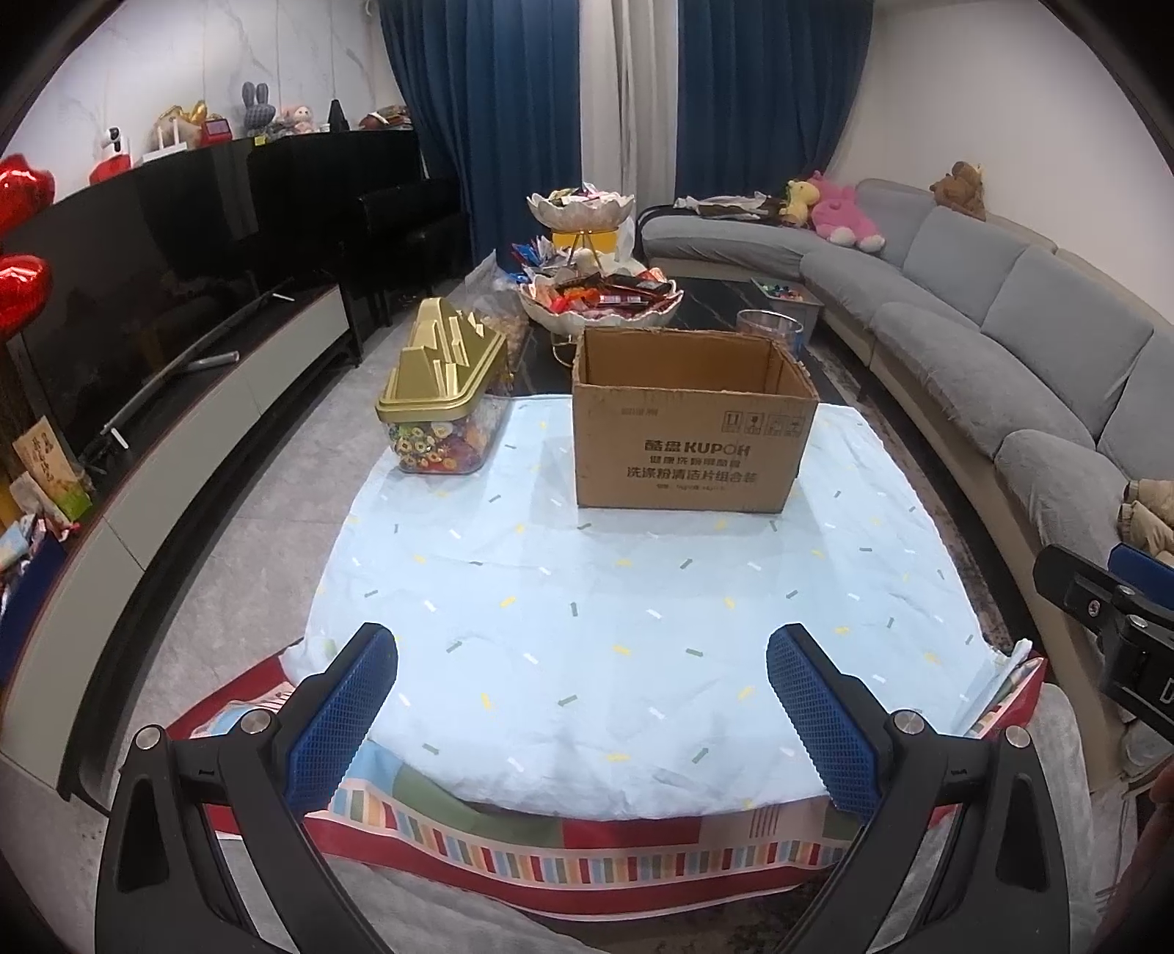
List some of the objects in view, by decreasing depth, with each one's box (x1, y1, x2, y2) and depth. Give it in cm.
pink plush toy: [809, 171, 885, 254], 179.9 cm
clear glass cup: [735, 309, 803, 360], 57.5 cm
plastic candy container: [376, 299, 511, 474], 47.2 cm
brown cardboard box: [572, 328, 819, 512], 39.9 cm

